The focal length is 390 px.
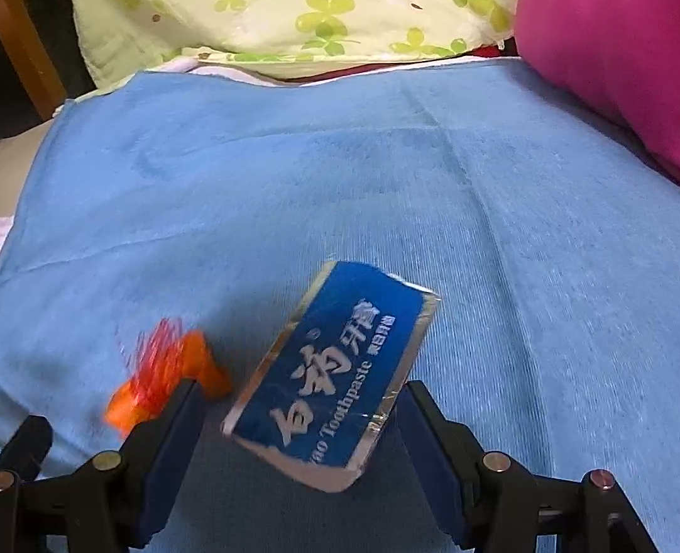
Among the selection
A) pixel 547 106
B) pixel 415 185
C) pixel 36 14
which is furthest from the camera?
pixel 36 14

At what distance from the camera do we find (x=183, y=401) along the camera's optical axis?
96mm

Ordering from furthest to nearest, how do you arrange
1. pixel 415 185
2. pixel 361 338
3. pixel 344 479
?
pixel 415 185, pixel 361 338, pixel 344 479

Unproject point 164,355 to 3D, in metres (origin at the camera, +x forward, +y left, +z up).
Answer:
(0.164, 0.080, -0.037)

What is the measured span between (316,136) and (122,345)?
9.87 inches

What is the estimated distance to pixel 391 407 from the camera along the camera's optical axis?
4.96 inches

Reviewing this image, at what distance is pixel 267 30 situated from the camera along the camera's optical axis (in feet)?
1.71

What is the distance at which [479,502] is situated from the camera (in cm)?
7.1

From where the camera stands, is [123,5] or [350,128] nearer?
[350,128]

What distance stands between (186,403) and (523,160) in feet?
0.91

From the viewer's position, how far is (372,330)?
14.5 cm

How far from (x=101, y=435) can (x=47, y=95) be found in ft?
2.57

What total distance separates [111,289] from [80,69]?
0.77 meters

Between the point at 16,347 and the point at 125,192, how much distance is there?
0.20 m

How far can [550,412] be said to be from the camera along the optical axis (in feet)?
0.45

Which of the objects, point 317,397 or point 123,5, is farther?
point 123,5

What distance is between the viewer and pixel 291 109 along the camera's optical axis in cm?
41.4

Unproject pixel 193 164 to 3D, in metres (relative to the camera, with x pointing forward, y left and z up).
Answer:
(0.362, 0.146, 0.115)

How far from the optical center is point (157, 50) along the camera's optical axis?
2.160 feet

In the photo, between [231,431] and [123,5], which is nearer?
[231,431]

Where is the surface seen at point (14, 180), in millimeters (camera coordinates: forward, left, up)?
(436, 507, 157)

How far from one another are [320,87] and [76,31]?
695mm

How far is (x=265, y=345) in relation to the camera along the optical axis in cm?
19.4
